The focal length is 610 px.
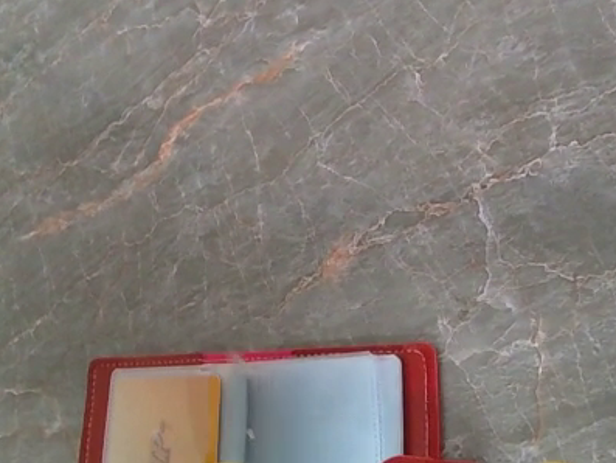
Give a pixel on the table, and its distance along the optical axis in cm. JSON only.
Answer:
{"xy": [429, 128], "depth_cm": 24.2}

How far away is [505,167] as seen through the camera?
22.2 cm

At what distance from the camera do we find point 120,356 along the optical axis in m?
0.285

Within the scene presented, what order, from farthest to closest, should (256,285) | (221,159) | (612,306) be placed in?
1. (221,159)
2. (256,285)
3. (612,306)

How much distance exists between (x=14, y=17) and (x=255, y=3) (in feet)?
0.578

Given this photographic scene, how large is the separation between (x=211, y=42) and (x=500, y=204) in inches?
6.73

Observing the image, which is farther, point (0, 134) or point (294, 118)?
point (0, 134)

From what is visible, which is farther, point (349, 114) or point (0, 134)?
point (0, 134)

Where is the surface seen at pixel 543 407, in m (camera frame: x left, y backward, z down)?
(-0.079, -0.193, 0.059)

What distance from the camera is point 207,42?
31.3cm

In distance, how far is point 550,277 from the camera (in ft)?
0.667

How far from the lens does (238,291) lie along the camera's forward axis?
26.4 cm

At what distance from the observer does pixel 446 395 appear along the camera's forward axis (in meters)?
0.210

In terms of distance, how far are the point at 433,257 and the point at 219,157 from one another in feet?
0.382

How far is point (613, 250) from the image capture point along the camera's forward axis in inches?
7.70

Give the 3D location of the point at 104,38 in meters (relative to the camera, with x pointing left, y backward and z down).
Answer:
(0.109, -0.351, -0.105)

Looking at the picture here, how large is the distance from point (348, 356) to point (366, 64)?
126 millimetres

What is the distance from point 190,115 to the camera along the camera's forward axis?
0.305m

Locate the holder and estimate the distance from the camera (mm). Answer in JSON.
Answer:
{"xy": [424, 415], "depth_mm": 205}

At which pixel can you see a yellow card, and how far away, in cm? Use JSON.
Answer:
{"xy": [168, 431], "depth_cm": 25.2}
